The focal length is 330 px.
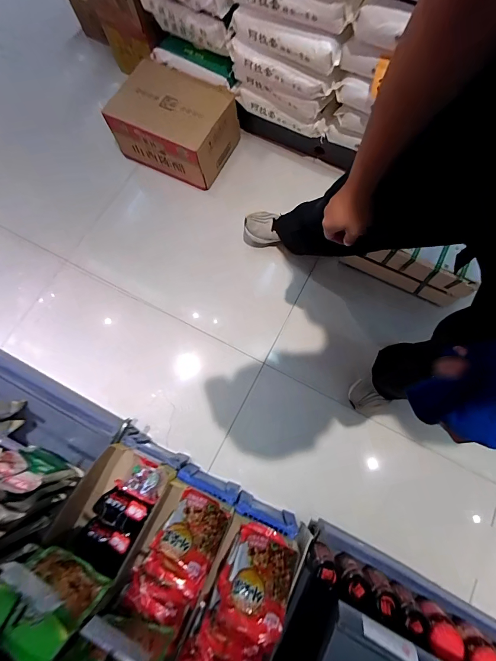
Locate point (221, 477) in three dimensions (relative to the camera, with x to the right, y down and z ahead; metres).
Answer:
(-0.076, 0.429, 1.009)

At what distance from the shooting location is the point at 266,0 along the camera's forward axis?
2.634 ft

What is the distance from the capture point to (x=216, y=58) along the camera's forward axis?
1082mm

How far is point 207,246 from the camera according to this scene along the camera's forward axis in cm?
134.4

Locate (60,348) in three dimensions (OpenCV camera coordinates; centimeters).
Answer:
(-66.8, 5.9, 123.0)

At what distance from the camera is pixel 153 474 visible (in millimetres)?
871

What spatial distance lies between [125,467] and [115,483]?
2.07 inches

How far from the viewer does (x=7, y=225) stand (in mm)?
1371

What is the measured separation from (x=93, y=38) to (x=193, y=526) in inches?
79.47

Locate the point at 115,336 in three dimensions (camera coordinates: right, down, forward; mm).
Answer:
(-521, 19, 1342)

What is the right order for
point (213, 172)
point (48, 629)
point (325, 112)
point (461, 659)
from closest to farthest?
point (48, 629) < point (461, 659) < point (325, 112) < point (213, 172)

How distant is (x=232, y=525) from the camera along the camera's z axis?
838mm

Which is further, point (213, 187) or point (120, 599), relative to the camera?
point (213, 187)

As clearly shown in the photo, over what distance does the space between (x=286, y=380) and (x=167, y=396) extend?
41.9 centimetres

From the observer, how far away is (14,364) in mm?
1091

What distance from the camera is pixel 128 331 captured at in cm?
137.6

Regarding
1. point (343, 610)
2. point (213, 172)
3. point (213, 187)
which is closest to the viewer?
point (343, 610)

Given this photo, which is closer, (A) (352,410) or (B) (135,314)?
(A) (352,410)

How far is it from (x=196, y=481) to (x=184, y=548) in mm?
164

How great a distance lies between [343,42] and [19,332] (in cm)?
134.4

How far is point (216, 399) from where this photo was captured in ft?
3.52

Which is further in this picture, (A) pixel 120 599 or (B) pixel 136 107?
(B) pixel 136 107

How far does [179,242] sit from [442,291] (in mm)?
974
